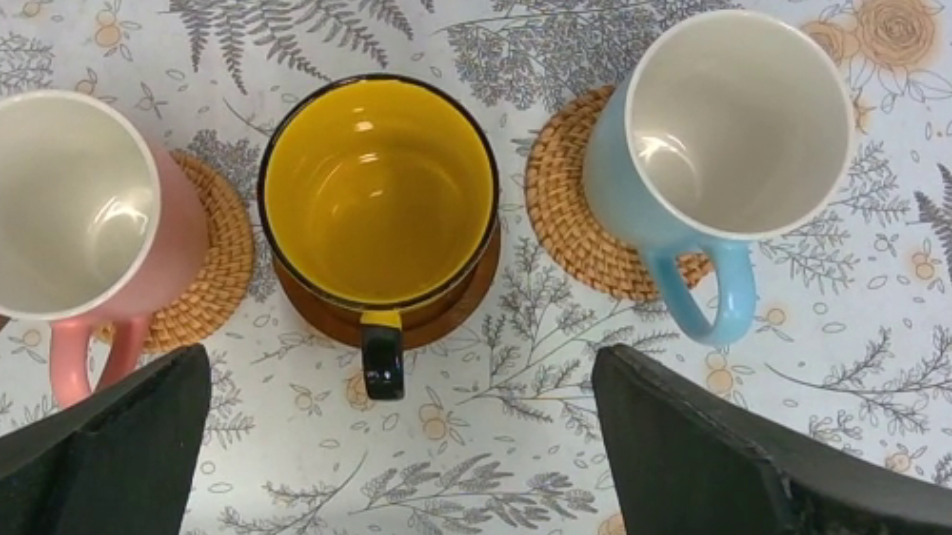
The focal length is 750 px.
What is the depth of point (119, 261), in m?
0.357
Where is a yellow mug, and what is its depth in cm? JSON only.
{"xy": [379, 178], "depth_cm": 35.8}
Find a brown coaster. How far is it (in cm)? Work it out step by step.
Pixel: (595, 257)
Endpoints: (562, 111), (602, 290)
Size in pixels = √((602 − 562)² + (290 − 111)²) = 183 px
Real size ≈ 9.0 cm
Distance = focal length × real size / size in pixels = 750 × 9.0 / 183 = 36.9 cm
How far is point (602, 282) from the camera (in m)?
0.359
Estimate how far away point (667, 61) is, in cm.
28.3
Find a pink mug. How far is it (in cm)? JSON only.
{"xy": [65, 219], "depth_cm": 33.2}
